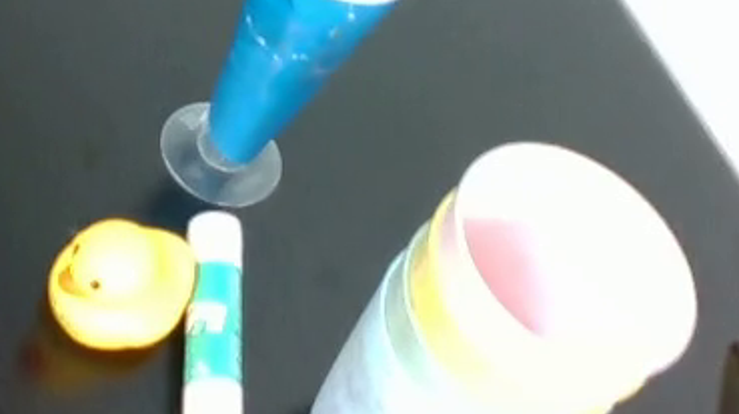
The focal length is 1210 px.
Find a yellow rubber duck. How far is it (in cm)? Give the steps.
Pixel: (123, 275)
Edges: (53, 268), (184, 305)
Apparent span = sqrt((184 - 53)^2 + (305 - 268)^2) = 136 px
Real span: about 4.7 cm
Depth = focal length * real span / apparent span = 1210 * 4.7 / 136 = 41.8 cm
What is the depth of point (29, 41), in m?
0.492
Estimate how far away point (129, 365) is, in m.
0.422
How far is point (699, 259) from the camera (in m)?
0.582
